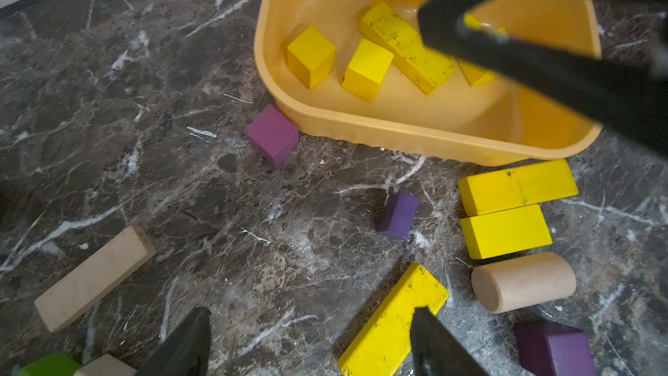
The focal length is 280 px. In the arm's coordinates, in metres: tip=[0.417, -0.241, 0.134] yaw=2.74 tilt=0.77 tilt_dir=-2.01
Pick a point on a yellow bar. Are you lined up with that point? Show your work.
Yellow bar: pixel (391, 330)
Where the gripper would land if lowered straight down: (304, 285)
Gap right in the image ≈ 0.061 m
Gap up in the image ≈ -0.027 m
Image right, in the arm's axes = (cos(yaw), sin(yaw)) = (cos(2.74), sin(2.74)) = (-0.920, 0.391)
Image up, in the arm's axes = (-sin(yaw), cos(yaw)) = (-0.391, -0.920)
Move = gap right × image right + gap up × image up = 0.061 × (-0.920, 0.391) + (-0.027) × (-0.391, -0.920) = (-0.046, 0.049) m
Goal = tip + move = (0.417, -0.241) + (-0.046, 0.049) = (0.371, -0.192) m
Length of the move = √((-0.046)² + 0.049²) = 0.067 m
Lined up (within 0.02 m)? 0.067 ≥ 0.02, so no
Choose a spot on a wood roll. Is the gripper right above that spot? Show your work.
Wood roll: pixel (523, 282)
Where the gripper would land if lowered straight down: (304, 285)
Gap right in the image ≈ 0.152 m
Gap up in the image ≈ 0.004 m
Image right, in the arm's axes = (cos(yaw), sin(yaw)) = (cos(2.74), sin(2.74)) = (-0.920, 0.391)
Image up, in the arm's axes = (-sin(yaw), cos(yaw)) = (-0.391, -0.920)
Move = gap right × image right + gap up × image up = 0.152 × (-0.920, 0.391) + 0.004 × (-0.391, -0.920) = (-0.141, 0.056) m
Goal = tip + move = (0.417, -0.241) + (-0.141, 0.056) = (0.276, -0.185) m
Length of the move = √((-0.141)² + 0.056²) = 0.152 m
Lined up (within 0.02 m)? 0.152 ≥ 0.02, so no
